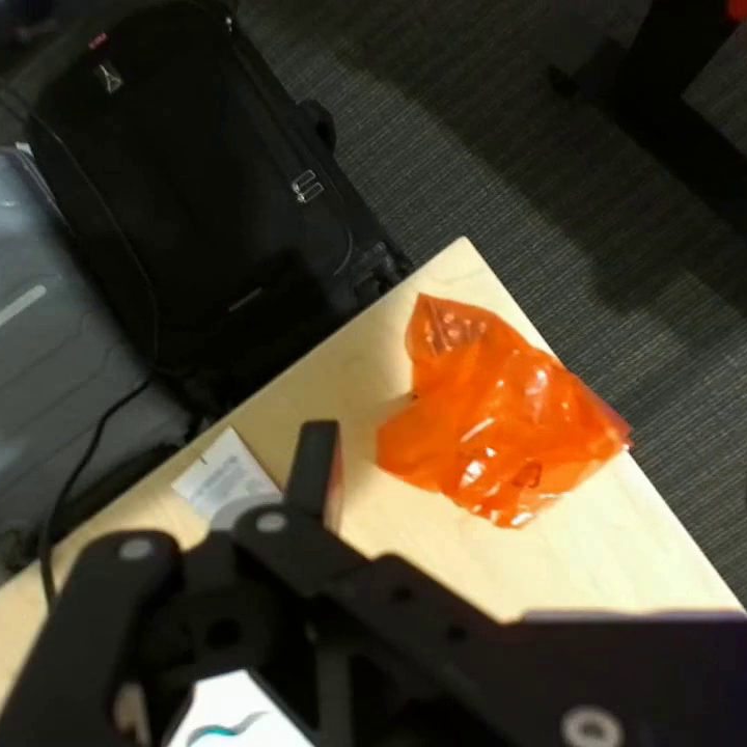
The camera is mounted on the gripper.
[request] How wide must the gripper open to fit around the orange plastic bag? [centimetres]
[reply] 11.8
